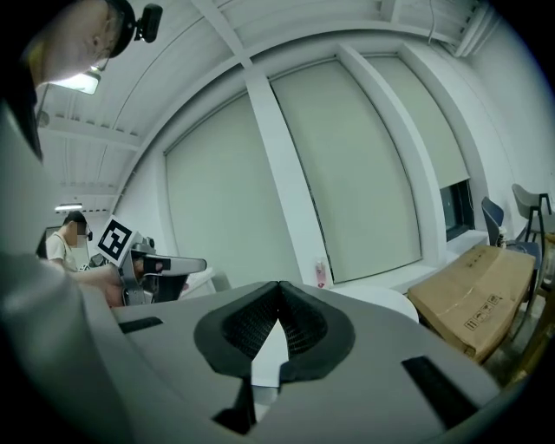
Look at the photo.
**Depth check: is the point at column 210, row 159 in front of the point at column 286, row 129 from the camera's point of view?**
no

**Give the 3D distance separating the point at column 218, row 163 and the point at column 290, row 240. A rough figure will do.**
approx. 105 cm

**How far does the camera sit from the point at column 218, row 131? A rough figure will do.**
approx. 122 cm

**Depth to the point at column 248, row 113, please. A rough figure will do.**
approx. 111 cm

